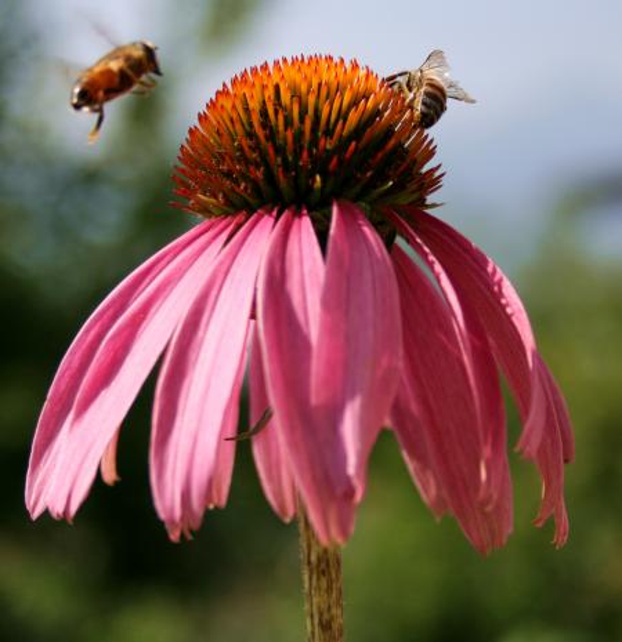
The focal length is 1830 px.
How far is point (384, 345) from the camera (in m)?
0.222
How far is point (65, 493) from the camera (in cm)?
23.5
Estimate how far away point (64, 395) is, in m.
0.249
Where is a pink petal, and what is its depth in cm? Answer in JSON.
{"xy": [333, 351], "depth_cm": 22.0}
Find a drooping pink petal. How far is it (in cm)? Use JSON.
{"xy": [293, 373], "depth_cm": 21.9}
